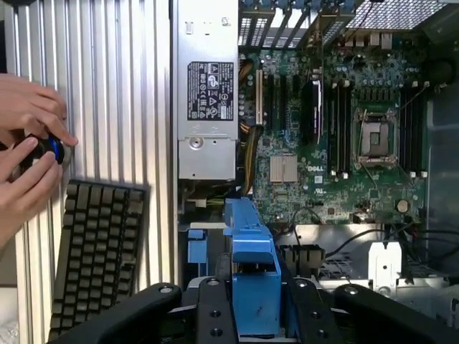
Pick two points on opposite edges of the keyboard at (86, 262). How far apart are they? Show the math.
True size ≈ 12.2 cm
Endpoints: (58, 259), (136, 269)
Size in pixels = sqrt((136 - 58)^2 + (269 - 259)^2) = 79 px
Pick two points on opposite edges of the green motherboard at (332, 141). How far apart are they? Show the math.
True size ≈ 28.6 cm
Endpoints: (331, 51), (334, 223)
Size in pixels = sqrt((334 - 331)^2 + (223 - 51)^2) = 172 px
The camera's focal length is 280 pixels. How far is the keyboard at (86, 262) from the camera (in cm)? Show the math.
Depth = focal length * true size / size in pixels = 280 * 12.2 / 79 = 43.2 cm
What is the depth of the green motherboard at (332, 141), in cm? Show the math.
Depth = focal length * true size / size in pixels = 280 * 28.6 / 172 = 46.6 cm
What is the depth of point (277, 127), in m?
0.465
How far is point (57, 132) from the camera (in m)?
0.441
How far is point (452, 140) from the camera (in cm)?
42.7
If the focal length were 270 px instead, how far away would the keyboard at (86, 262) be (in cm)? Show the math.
Depth = focal length * true size / size in pixels = 270 * 12.2 / 79 = 41.7 cm
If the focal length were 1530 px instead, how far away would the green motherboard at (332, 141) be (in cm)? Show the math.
Depth = focal length * true size / size in pixels = 1530 * 28.6 / 172 = 254.4 cm
